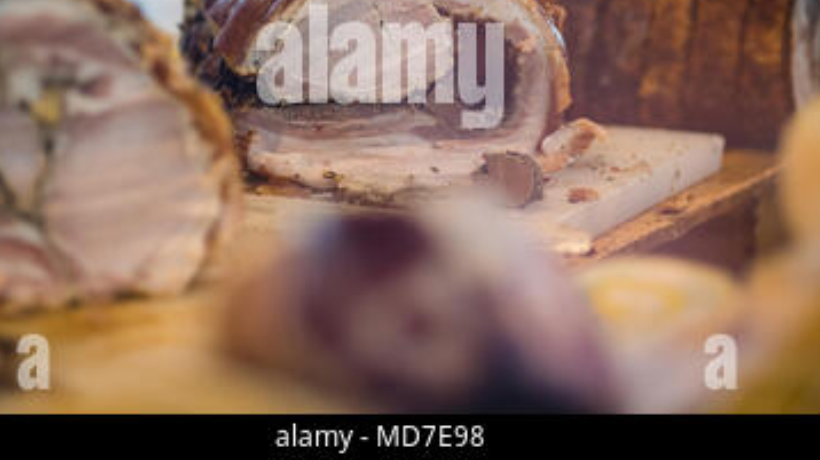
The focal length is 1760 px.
the depth at the sliced pork meat at 388,97?

1.27 metres

